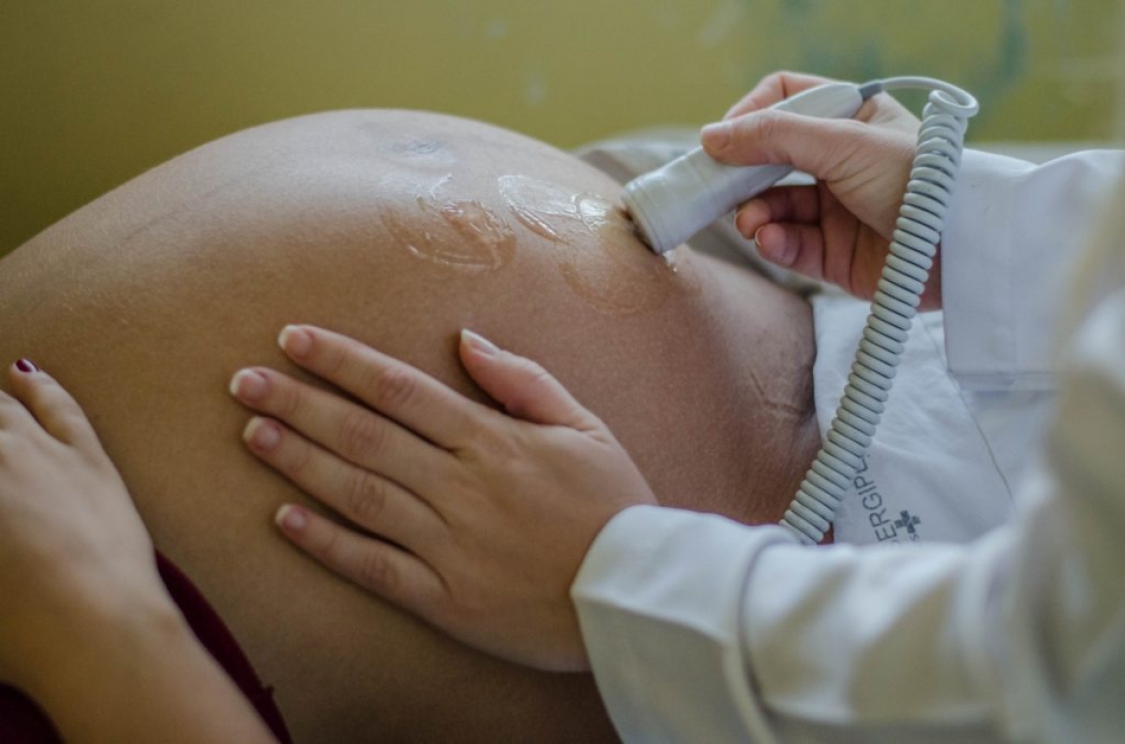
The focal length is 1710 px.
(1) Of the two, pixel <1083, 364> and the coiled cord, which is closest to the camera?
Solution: pixel <1083, 364>
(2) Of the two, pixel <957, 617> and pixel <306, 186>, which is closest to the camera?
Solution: pixel <957, 617>
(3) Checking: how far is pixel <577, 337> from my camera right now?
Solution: about 0.673 meters
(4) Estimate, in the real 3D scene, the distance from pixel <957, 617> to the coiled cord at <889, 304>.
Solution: about 0.204 meters
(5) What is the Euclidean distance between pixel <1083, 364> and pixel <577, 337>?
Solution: about 0.249 meters
